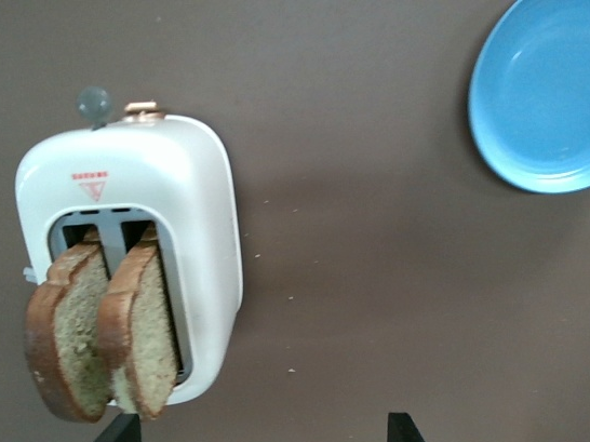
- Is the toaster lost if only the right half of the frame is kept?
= yes
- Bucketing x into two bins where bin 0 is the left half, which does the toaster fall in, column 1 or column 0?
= column 0
